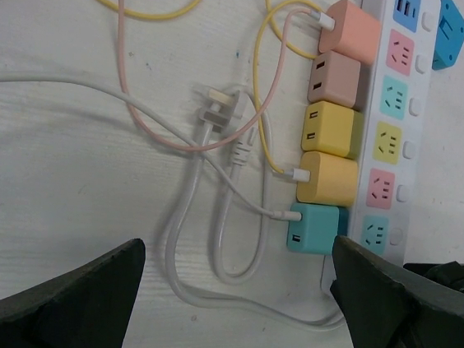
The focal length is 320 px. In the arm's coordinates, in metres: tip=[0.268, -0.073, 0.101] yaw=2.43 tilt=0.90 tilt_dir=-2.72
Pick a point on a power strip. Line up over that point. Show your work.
Power strip: pixel (408, 12)
Spot straight below the gripper: (183, 215)
Error right in the image ~ 0.200 m
Error up in the image ~ 0.177 m
Image right, in the arm's axes = (cos(yaw), sin(yaw)) = (cos(2.43), sin(2.43)) = (-0.757, 0.653)
Image up, in the arm's axes = (-sin(yaw), cos(yaw)) = (-0.653, -0.757)
Move = error right * image right + error up * image up = 0.200 * (-0.757, 0.653) + 0.177 * (-0.653, -0.757) = (-0.267, -0.003) m
Target = tip + move = (0.268, -0.073) + (-0.267, -0.003) = (0.001, -0.076) m
Distance to move = sqrt((-0.267)**2 + (-0.003)**2) = 0.267 m
Lined up before the move (within 0.02 m)? 0.267 >= 0.02, so no
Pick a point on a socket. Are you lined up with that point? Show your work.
Socket: pixel (387, 140)
Spot straight below the gripper: (183, 215)
Error right in the image ~ 0.177 m
Error up in the image ~ 0.059 m
Image right, in the arm's axes = (cos(yaw), sin(yaw)) = (cos(2.43), sin(2.43)) = (-0.757, 0.653)
Image up, in the arm's axes = (-sin(yaw), cos(yaw)) = (-0.653, -0.757)
Move = error right * image right + error up * image up = 0.177 * (-0.757, 0.653) + 0.059 * (-0.653, -0.757) = (-0.173, 0.071) m
Target = tip + move = (0.268, -0.073) + (-0.173, 0.071) = (0.095, -0.002) m
Distance to move = sqrt((-0.173)**2 + 0.071**2) = 0.187 m
Lined up (within 0.02 m)? 0.187 >= 0.02, so no
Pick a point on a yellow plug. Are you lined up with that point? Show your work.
Yellow plug: pixel (332, 184)
Spot straight below the gripper: (183, 215)
Error right in the image ~ 0.114 m
Error up in the image ~ 0.021 m
Image right, in the arm's axes = (cos(yaw), sin(yaw)) = (cos(2.43), sin(2.43)) = (-0.757, 0.653)
Image up, in the arm's axes = (-sin(yaw), cos(yaw)) = (-0.653, -0.757)
Move = error right * image right + error up * image up = 0.114 * (-0.757, 0.653) + 0.021 * (-0.653, -0.757) = (-0.100, 0.059) m
Target = tip + move = (0.268, -0.073) + (-0.100, 0.059) = (0.168, -0.014) m
Distance to move = sqrt((-0.100)**2 + 0.059**2) = 0.116 m
Lined up (within 0.02 m)? 0.116 >= 0.02, so no
